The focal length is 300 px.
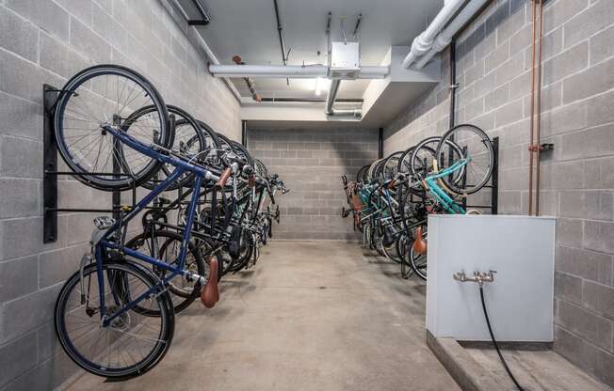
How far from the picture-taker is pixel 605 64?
63.5 inches

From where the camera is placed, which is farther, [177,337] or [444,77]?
[444,77]

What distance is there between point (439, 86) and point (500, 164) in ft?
5.34

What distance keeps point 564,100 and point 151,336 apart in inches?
124

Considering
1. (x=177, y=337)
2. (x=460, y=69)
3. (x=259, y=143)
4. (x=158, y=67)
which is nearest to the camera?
(x=177, y=337)

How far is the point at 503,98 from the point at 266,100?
4.10 m

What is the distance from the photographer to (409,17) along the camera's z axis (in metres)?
3.11

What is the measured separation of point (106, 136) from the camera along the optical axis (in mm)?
1899

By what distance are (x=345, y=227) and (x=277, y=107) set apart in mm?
2833

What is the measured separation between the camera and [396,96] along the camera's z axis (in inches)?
169

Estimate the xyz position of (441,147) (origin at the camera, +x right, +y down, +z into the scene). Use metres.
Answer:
(1.25, -0.45, 2.79)

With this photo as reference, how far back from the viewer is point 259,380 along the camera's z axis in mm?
1641

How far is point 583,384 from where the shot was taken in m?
1.60

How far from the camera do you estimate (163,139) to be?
4.98 ft

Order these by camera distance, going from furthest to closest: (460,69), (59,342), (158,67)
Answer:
1. (460,69)
2. (158,67)
3. (59,342)

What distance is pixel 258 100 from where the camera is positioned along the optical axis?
5.30m

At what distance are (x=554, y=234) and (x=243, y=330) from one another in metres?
2.18

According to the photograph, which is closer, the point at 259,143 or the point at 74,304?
the point at 74,304

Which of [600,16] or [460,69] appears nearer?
[600,16]

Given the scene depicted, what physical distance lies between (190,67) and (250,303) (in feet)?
8.30

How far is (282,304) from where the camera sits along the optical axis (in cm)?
272

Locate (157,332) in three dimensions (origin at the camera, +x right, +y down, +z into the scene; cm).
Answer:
(-109, 100, 220)

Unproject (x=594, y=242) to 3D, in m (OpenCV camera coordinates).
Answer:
(1.60, 0.26, 1.67)
